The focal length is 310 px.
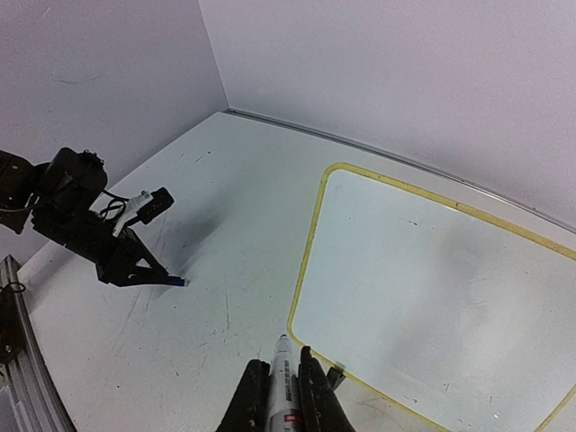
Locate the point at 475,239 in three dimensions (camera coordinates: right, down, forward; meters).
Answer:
(0.148, 0.019, 0.204)

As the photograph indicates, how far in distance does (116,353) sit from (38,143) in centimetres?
49.9

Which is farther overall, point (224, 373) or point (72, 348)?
point (72, 348)

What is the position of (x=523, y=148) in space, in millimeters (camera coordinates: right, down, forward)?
(405, -113, 402)

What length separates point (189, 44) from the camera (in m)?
0.745

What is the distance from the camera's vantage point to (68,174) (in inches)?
10.93

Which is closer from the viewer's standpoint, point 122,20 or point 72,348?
point 72,348

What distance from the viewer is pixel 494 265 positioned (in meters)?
0.196

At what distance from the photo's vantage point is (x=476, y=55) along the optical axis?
369 millimetres

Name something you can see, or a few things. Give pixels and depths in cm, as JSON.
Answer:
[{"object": "white marker", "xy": [282, 382], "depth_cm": 7.9}]

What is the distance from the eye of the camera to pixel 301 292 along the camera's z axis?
1.070ft

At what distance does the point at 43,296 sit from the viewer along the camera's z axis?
1.610 ft

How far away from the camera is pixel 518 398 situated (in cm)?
18.2

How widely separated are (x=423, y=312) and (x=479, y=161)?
0.389 m

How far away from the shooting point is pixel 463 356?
0.217 meters

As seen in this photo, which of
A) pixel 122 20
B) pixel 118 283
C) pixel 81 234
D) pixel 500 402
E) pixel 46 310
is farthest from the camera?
pixel 122 20

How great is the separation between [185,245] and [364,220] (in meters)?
0.351

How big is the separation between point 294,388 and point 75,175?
0.320m
